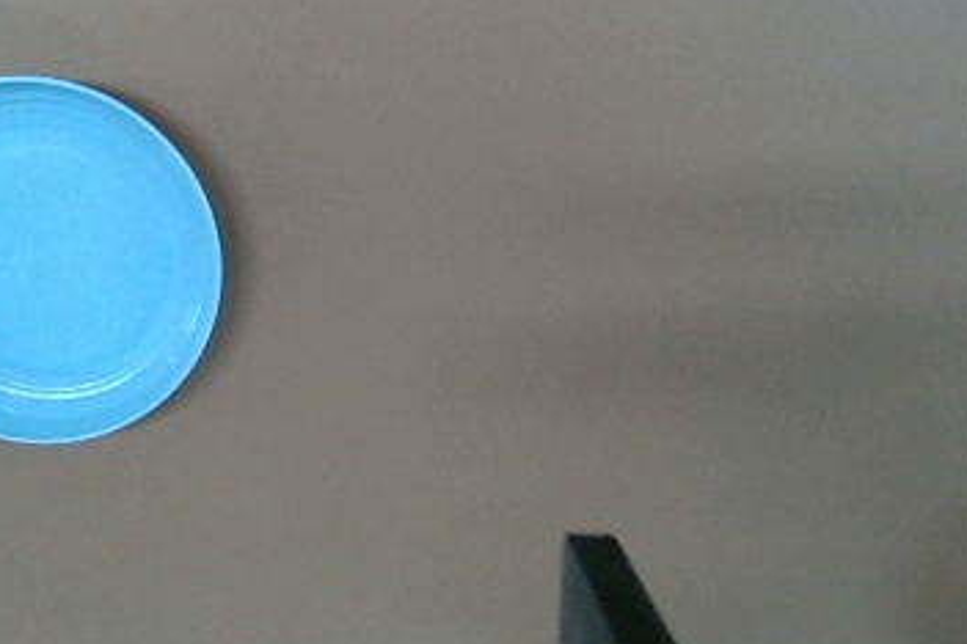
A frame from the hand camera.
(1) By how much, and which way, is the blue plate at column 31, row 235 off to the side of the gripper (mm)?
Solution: 145 mm left
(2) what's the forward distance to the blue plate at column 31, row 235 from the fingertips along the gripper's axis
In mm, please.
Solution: 411 mm
